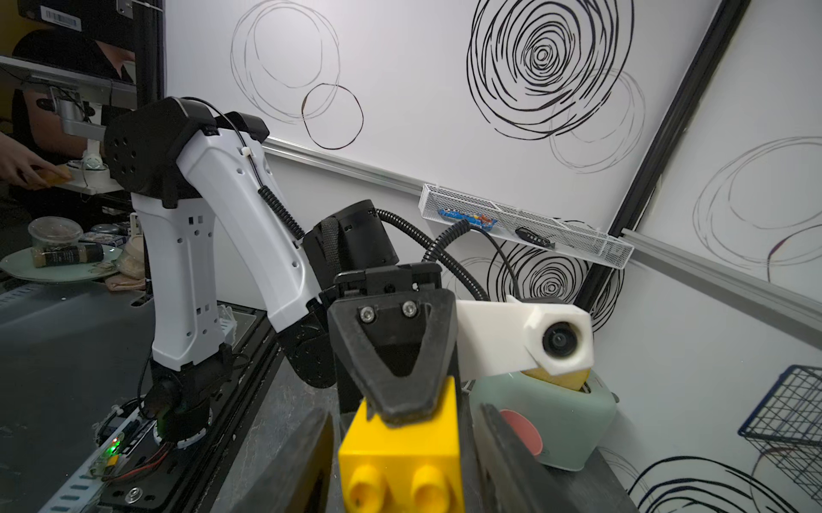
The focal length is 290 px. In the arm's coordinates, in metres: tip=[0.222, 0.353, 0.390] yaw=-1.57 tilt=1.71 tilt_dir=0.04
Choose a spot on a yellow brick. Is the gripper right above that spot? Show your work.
Yellow brick: pixel (400, 447)
Where the gripper would land: (404, 418)
Error right in the picture: about -0.004 m
Error up in the picture: about -0.019 m
Picture right, in the arm's axes = (cos(yaw), sin(yaw)) = (cos(-1.57), sin(-1.57)) = (0.001, -1.000)
Picture up, in the arm's axes = (-sin(yaw), cos(yaw)) = (1.000, 0.001)
Move = error right * picture right + error up * picture up = -0.004 * (0.001, -1.000) + (-0.019) * (1.000, 0.001) = (-0.019, 0.004) m
New position = tip + move = (0.222, 0.353) + (-0.019, 0.004) = (0.203, 0.357) m
Distance to move = sqrt((-0.019)^2 + 0.004^2) = 0.019 m
Lined up (within 0.02 m)? 0.019 < 0.02, so yes
